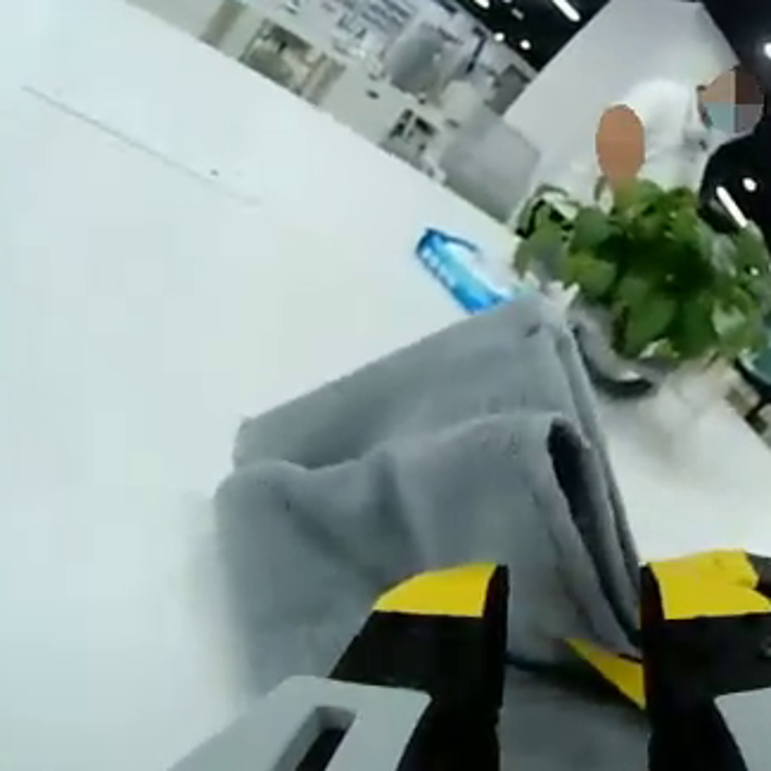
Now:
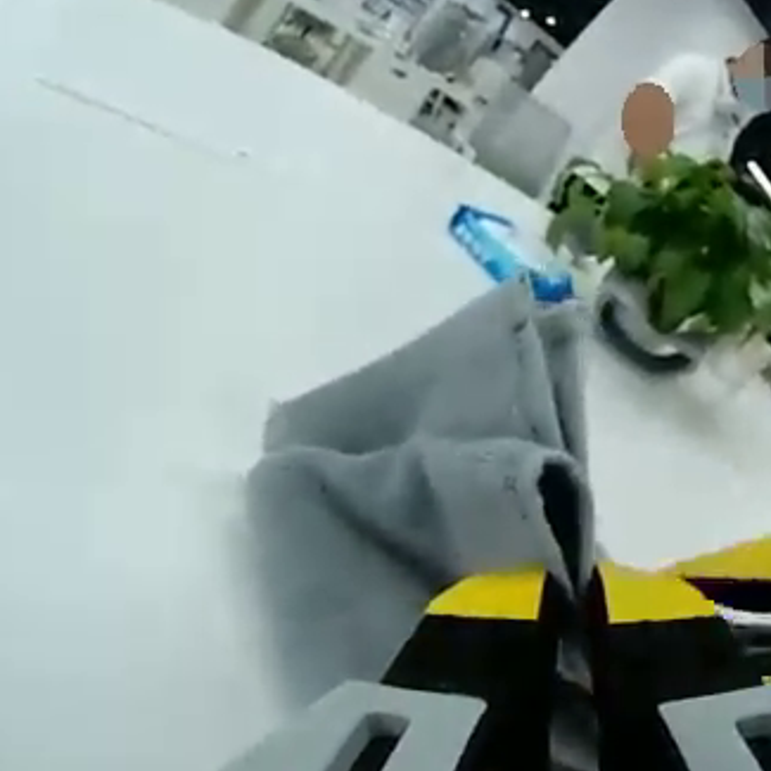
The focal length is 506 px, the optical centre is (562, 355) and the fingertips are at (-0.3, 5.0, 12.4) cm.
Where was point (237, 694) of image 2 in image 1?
[201, 701]
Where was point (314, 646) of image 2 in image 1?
[281, 656]
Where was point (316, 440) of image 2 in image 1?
[284, 454]
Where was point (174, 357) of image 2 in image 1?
[145, 376]
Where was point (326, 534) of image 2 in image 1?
[291, 548]
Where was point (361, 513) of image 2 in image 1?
[327, 526]
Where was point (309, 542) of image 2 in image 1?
[275, 555]
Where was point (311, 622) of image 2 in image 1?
[278, 633]
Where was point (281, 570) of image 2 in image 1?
[248, 583]
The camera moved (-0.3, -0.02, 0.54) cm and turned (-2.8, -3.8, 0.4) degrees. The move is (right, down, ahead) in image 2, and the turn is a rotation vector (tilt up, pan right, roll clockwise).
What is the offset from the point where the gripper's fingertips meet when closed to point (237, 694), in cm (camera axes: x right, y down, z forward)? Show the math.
Same point in image 1: (201, 701)
Lens distortion: too large to triangulate
Estimated depth ~ 10.8 cm
Right of the camera ~ -10.4 cm
Down from the camera ~ 10.8 cm
From the fingertips = (right, down, depth) - fingertips = (-10.4, 10.8, 10.8) - (-0.3, 5.0, 12.4) = (-10.1, 5.8, -1.6) cm
Between the fingers? no
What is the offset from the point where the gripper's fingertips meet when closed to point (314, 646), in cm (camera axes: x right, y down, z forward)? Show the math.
Same point in image 1: (281, 656)
Lens distortion: too large to triangulate
Estimated depth ~ 13.3 cm
Right of the camera ~ -8.3 cm
Down from the camera ~ 9.7 cm
From the fingertips = (right, down, depth) - fingertips = (-8.3, 9.7, 13.3) - (-0.3, 5.0, 12.4) = (-8.0, 4.7, 0.9) cm
Between the fingers? no
